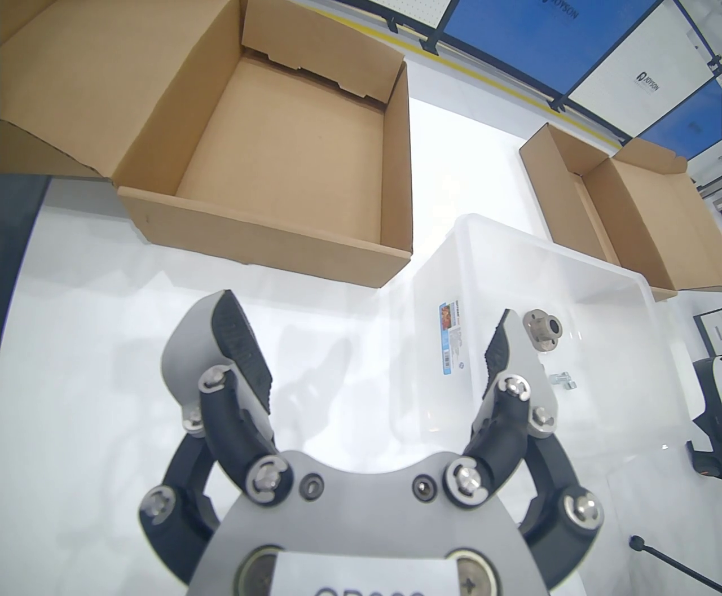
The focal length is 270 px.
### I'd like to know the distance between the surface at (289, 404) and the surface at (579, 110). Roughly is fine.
353 centimeters

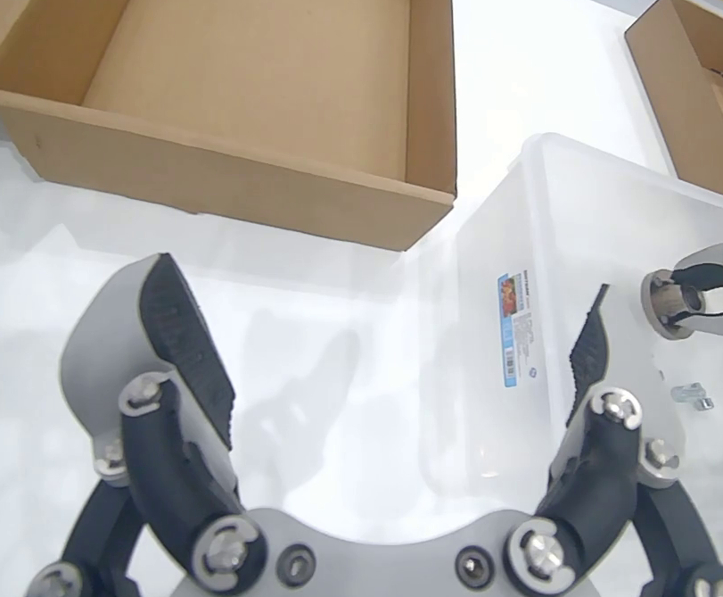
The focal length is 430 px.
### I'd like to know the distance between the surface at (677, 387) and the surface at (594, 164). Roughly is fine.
22 centimeters

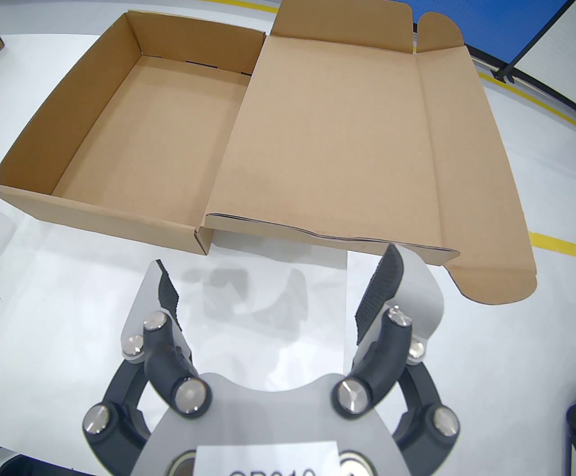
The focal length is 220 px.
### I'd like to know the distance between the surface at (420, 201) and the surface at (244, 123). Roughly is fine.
18 centimeters

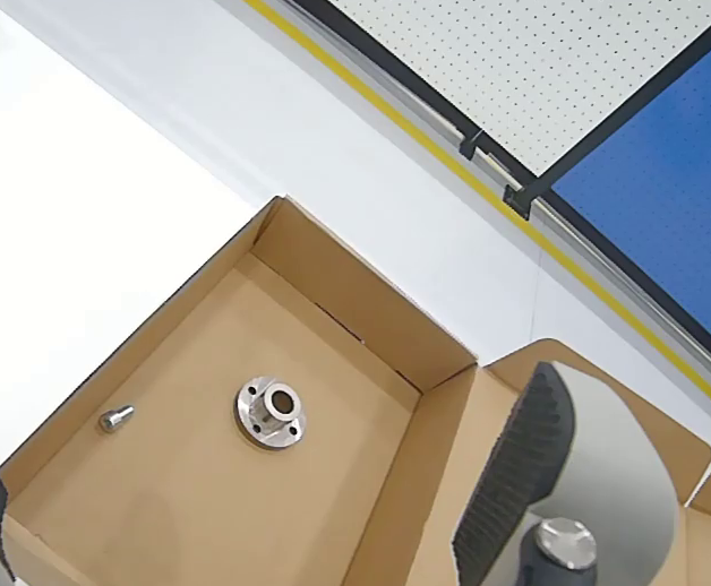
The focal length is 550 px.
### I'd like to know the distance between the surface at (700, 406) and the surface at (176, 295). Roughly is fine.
212 centimeters

